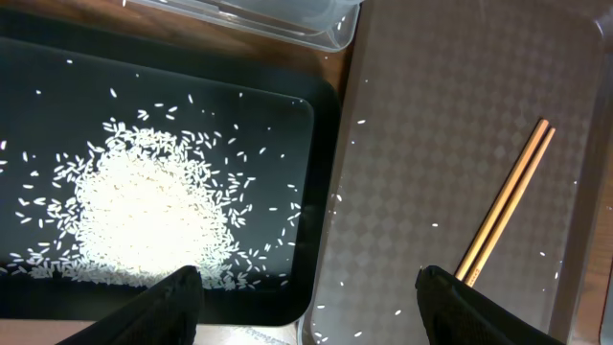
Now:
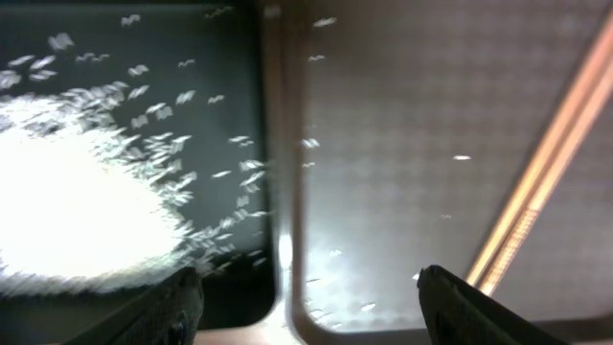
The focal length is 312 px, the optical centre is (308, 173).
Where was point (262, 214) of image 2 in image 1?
[293, 245]
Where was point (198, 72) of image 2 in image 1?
[276, 136]
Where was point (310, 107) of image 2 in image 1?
[342, 173]
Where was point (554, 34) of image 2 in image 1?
[493, 156]
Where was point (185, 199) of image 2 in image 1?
[238, 224]
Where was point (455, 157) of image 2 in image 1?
[430, 224]
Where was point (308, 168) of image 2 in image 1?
[333, 215]
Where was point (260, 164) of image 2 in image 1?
[300, 207]
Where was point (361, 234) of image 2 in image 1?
[361, 271]
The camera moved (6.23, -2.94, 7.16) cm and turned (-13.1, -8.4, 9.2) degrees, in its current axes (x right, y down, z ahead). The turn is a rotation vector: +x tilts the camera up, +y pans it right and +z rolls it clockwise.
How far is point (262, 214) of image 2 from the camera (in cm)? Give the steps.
Match in image 1: (293, 245)
Lens distortion: small
Without the rotation = (293, 245) rotated by (13.1, 8.4, -9.2) degrees = (344, 171)
Disparity in x = 344 − 262 = 82 px
Pixels from centre = 344 − 308 = 36 px
Depth = (focal length × move right − pixels from centre × move ahead) / disparity = (312 × 6.23 − 36 × 7.16) / 82 = (1943.76 − 257.76) / 82 = 1686 / 82 = 20.6 cm
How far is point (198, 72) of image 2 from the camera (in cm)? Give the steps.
Match in image 1: (276, 136)
Lens distortion: small
Without the rotation = (276, 136) rotated by (13.1, 8.4, -9.2) degrees = (310, 63)
Disparity in x = 310 − 198 = 112 px
Pixels from centre = 310 − 308 = 2 px
Depth = (focal length × move right − pixels from centre × move ahead) / disparity = (312 × 6.23 − 2 × 7.16) / 112 = (1943.76 − 14.32) / 112 = 1929.44 / 112 = 17.2 cm
